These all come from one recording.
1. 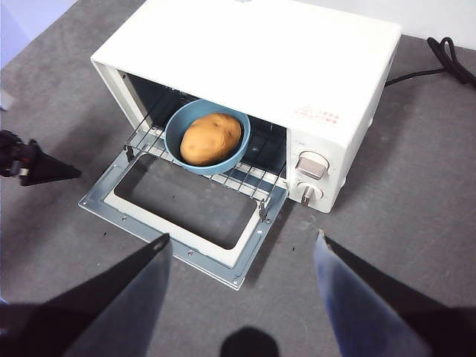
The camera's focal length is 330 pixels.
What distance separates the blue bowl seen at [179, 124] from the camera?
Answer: ~471 mm.
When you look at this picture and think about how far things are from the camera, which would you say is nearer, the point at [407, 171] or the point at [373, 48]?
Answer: The point at [373, 48].
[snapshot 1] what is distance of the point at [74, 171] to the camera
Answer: ~553 mm.
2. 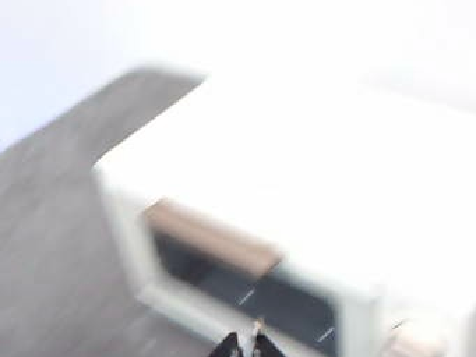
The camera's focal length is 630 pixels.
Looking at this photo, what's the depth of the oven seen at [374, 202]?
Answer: ~469 mm.
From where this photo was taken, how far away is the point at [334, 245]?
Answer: ~439 mm.
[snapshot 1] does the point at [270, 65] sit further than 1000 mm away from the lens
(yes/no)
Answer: No.
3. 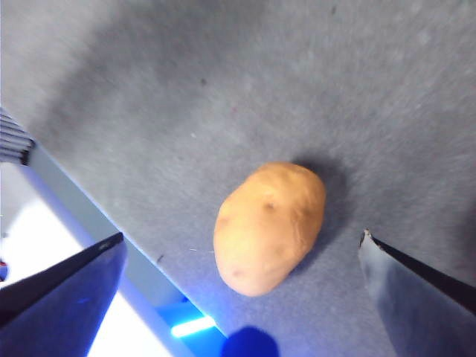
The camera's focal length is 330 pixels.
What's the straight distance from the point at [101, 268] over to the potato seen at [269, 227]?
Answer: ~118 mm.
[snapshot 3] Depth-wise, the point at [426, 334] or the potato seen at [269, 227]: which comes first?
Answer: The point at [426, 334].
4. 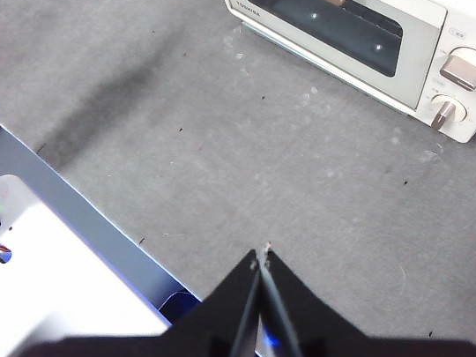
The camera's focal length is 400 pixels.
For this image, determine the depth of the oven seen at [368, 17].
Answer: ~377 mm.
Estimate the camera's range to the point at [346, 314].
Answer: ~422 mm.
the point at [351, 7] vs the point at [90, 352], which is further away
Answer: The point at [351, 7].
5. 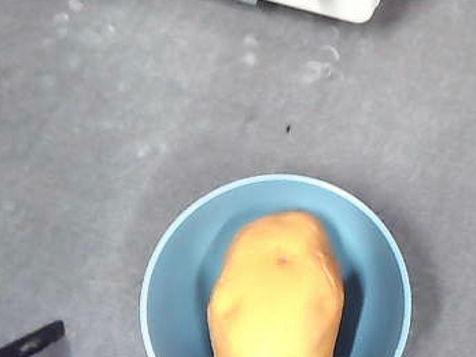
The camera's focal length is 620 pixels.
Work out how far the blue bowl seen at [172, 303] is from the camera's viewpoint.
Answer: ~278 mm.
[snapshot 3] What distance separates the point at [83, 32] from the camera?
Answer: ~370 mm.
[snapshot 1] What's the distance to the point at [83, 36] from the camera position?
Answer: ~814 mm.
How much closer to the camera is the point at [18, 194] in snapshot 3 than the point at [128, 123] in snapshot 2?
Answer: 660 mm.
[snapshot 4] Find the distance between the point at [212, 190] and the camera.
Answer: ~511 mm.
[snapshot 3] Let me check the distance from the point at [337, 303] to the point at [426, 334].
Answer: ~165 mm.
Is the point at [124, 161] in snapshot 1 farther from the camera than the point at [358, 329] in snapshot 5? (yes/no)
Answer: Yes.
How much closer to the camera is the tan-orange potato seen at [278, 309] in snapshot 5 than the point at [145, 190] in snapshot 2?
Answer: 281 mm.
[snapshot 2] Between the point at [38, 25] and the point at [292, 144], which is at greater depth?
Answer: The point at [38, 25].
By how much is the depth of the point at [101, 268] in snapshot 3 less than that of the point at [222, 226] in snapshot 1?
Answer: 444 mm.
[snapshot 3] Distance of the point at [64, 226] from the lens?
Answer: ~332 mm.
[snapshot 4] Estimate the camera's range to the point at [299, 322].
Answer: ~84 mm.
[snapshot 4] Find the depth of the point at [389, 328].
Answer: ~407 mm.
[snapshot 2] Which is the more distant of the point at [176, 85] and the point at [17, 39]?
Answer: The point at [17, 39].
